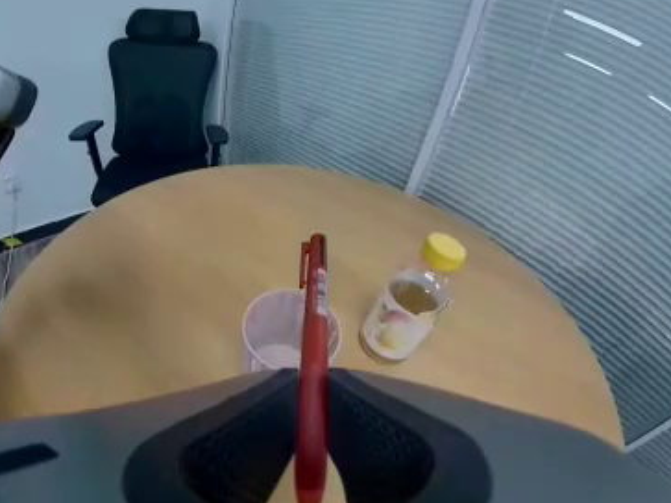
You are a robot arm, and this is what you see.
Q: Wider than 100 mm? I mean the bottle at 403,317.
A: No.
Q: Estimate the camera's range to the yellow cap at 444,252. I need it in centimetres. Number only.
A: 24.3
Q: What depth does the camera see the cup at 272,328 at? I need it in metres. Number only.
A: 0.286
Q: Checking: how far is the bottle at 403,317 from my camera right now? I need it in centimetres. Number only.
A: 27.2
